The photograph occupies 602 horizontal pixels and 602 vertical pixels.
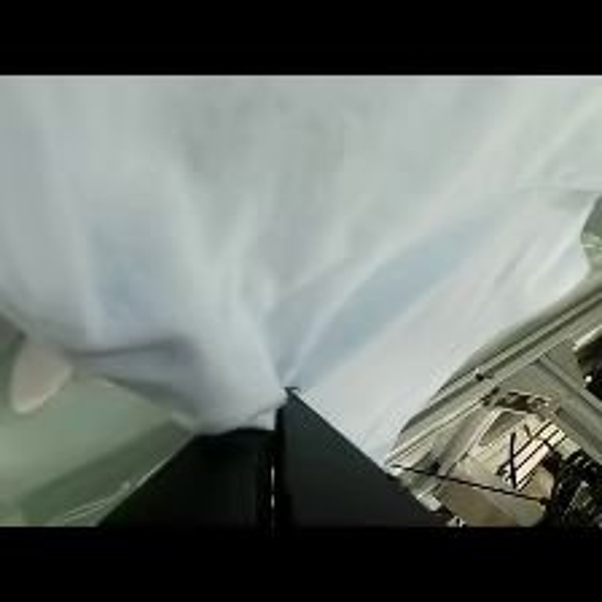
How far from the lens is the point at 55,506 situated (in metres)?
0.18

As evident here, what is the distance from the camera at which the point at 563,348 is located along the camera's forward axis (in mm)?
385

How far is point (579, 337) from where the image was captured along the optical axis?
1.355ft

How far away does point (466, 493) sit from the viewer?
0.48 metres

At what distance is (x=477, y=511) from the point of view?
1.572 feet

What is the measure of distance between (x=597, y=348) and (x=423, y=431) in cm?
30.8

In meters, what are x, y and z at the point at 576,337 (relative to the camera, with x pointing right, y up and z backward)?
(0.187, -0.016, -0.408)

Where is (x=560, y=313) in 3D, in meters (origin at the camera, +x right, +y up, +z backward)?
(0.172, -0.001, -0.396)

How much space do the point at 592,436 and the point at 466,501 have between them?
0.498 feet

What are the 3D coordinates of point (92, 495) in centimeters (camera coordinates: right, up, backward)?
(-5.4, -5.4, -18.7)

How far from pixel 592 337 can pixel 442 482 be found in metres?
0.17

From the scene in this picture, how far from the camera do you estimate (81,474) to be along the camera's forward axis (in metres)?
0.18

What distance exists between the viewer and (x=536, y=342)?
37.6 cm

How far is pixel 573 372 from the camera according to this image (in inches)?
14.74

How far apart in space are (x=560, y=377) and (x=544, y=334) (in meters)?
0.03

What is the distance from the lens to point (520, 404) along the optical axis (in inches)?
14.26
